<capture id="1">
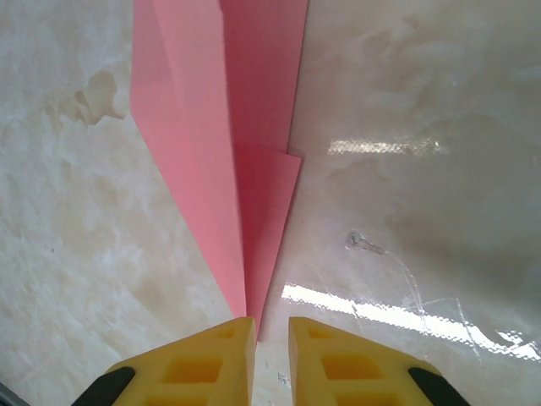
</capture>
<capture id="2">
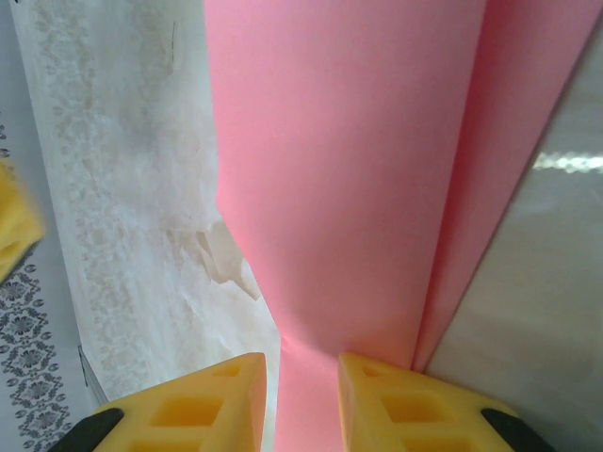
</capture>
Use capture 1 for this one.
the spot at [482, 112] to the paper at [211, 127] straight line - 9.6 cm.
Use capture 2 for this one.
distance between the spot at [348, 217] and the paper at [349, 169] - 1.1 cm.
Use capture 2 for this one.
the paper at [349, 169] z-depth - 8.0 cm.
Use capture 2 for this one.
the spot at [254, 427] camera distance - 7.7 cm.
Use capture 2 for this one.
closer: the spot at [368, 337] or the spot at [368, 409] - The spot at [368, 409].
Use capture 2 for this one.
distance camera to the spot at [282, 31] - 8.7 cm.
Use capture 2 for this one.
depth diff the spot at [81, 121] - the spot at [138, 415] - 21.7 cm.
